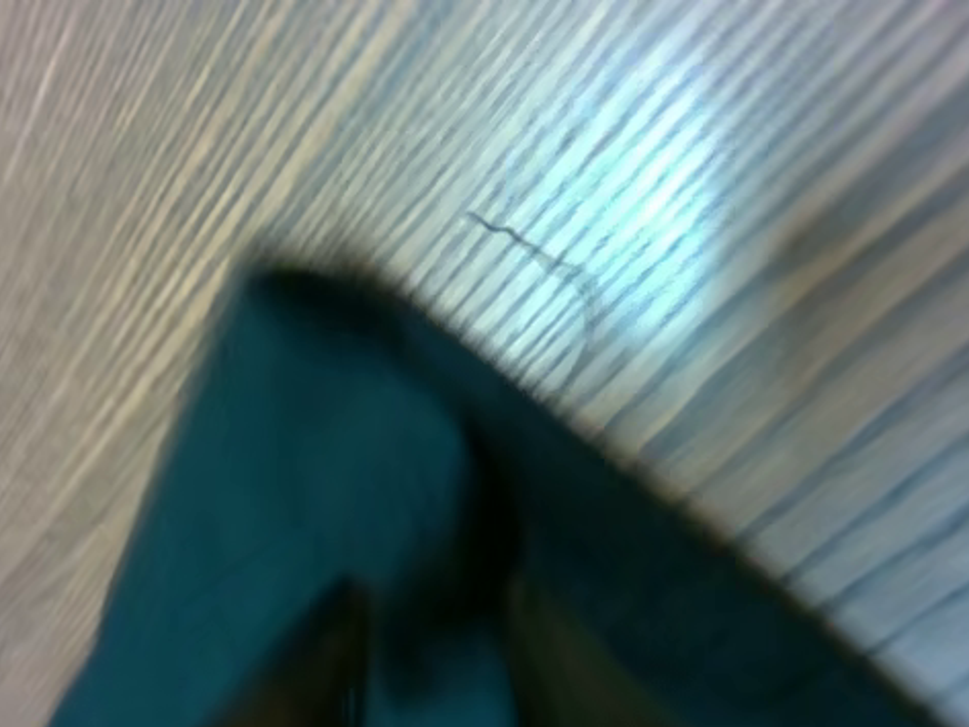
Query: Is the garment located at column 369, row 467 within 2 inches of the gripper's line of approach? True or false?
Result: True.
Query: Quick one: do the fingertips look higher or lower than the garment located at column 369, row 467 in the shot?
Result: Lower.
